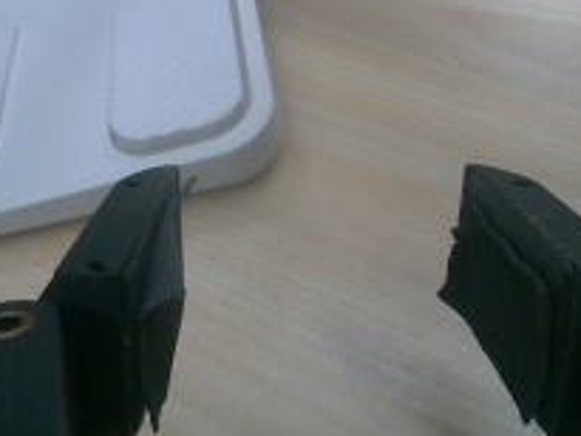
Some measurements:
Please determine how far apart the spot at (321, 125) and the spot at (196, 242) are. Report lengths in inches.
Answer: 2.0 inches
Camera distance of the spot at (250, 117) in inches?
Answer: 6.6 inches
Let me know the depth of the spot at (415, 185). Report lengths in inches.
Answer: 6.5 inches
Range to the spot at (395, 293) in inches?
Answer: 5.9 inches
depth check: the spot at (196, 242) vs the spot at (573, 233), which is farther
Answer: the spot at (196, 242)
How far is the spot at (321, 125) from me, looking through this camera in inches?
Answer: 7.1 inches
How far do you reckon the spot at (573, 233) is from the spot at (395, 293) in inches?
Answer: 2.9 inches
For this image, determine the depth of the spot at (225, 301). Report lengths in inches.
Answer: 6.1 inches
